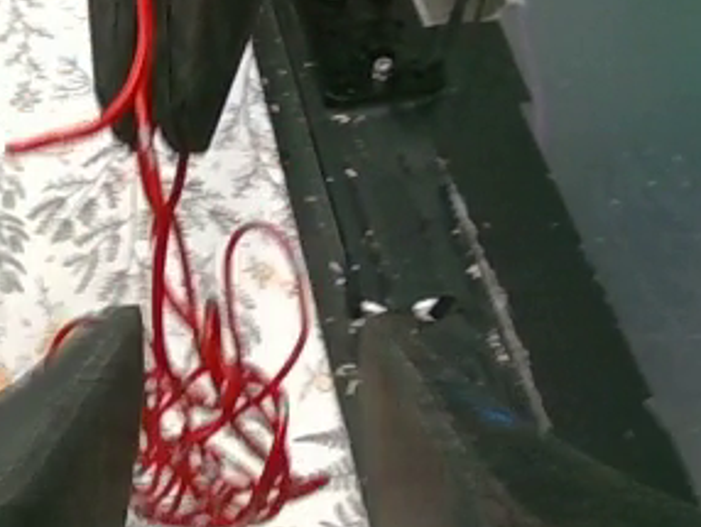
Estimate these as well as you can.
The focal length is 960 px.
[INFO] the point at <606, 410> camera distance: 448 mm
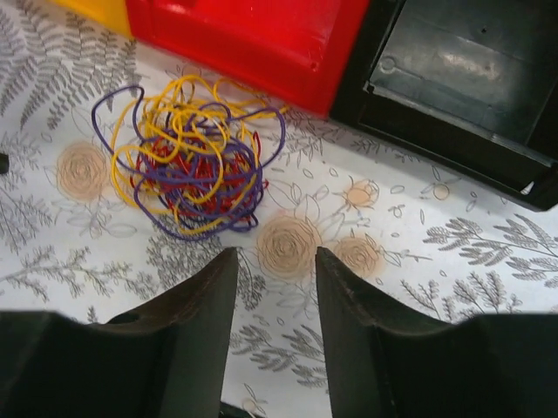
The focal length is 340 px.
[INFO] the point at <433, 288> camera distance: 203 mm
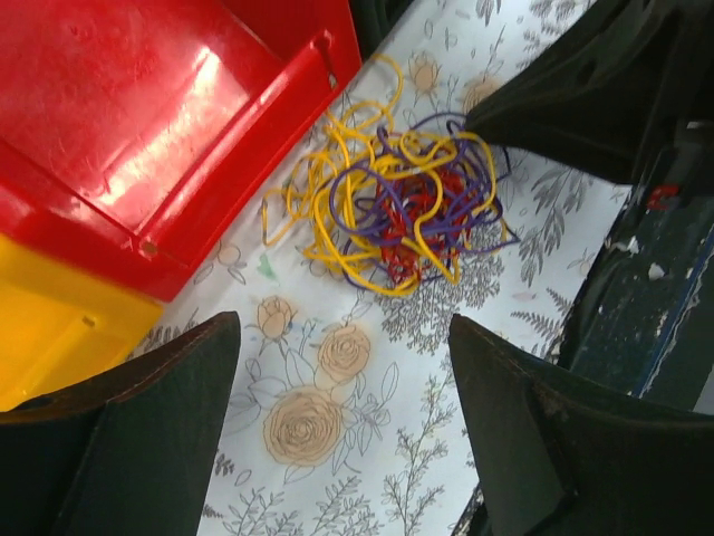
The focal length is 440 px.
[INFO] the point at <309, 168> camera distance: 201 mm
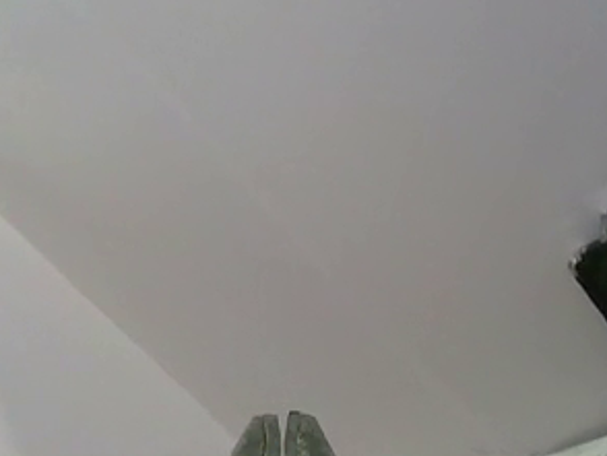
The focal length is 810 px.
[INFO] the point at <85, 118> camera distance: 1021 mm
